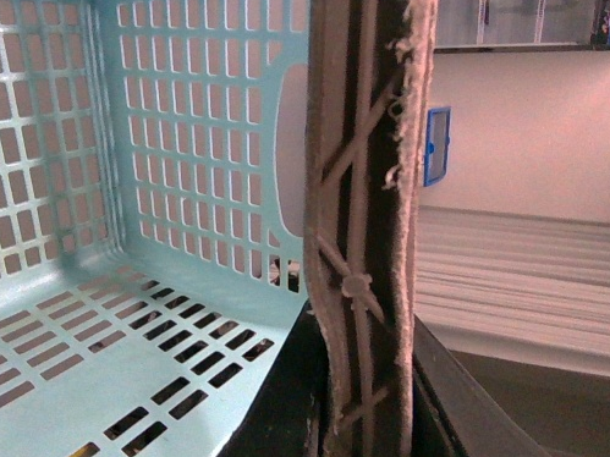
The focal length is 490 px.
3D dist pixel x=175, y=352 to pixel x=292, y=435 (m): 0.255
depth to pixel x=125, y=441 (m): 0.250
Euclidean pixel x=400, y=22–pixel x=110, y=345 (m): 0.294
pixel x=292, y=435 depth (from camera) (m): 0.064
